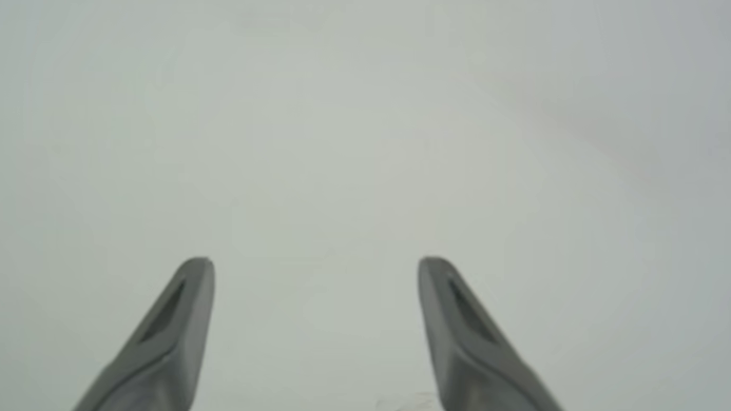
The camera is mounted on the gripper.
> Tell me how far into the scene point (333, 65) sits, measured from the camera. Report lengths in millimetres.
About 488 millimetres.
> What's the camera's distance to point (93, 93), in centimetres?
About 45.6 centimetres.
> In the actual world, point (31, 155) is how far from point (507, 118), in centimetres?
About 45.5 centimetres.
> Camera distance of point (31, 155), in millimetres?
About 455 millimetres.
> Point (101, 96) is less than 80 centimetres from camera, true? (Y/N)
Y.
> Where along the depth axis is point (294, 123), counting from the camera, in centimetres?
About 49.1 centimetres.
